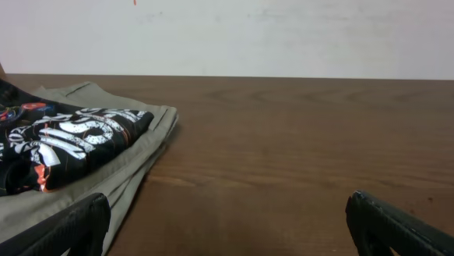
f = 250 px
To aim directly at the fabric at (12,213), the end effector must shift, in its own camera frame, down.
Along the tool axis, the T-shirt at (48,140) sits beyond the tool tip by 12.8 cm.
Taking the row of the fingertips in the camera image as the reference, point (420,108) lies above it.
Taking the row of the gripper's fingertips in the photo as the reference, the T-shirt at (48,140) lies above it.
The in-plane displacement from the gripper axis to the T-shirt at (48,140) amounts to 16.7 cm to the left and 5.0 cm down.
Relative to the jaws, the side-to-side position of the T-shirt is 16.7 cm to the left.
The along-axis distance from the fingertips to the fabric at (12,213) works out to 8.3 cm.
